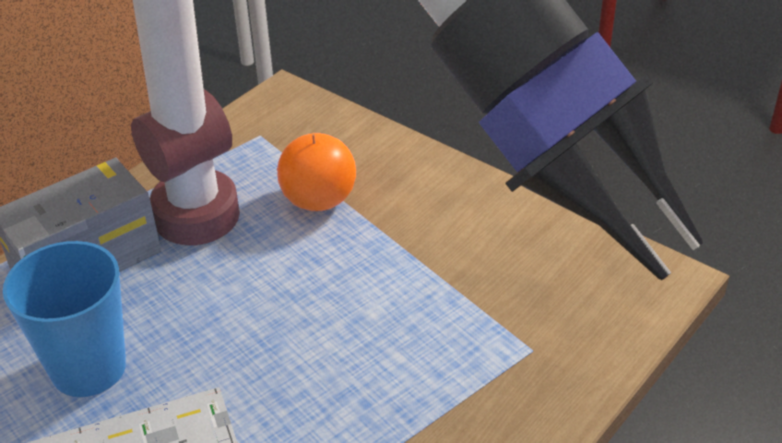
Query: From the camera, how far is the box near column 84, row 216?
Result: ~0.96 metres
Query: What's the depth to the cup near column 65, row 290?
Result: ~0.92 metres
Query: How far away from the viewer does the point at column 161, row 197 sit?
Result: ~1.04 metres
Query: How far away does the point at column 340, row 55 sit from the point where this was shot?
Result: ~2.43 metres
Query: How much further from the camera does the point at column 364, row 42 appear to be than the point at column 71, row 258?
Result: ~1.57 metres
